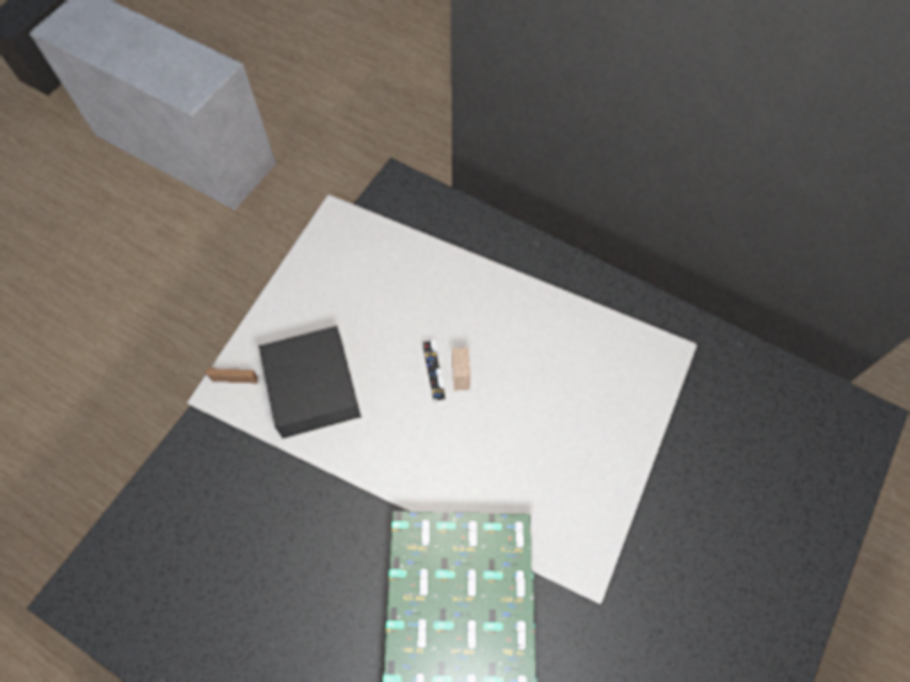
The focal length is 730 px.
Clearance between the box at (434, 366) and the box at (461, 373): 13 mm
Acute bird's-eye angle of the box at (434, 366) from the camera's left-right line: 79°
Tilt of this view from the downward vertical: 25°
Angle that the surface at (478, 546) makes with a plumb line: 90°
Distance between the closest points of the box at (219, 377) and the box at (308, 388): 14 mm
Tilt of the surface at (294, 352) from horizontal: 0°
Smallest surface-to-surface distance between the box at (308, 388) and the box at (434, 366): 100 mm
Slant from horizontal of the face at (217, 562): 0°
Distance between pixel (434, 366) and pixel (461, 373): 55 mm
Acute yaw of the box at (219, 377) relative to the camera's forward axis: 88°
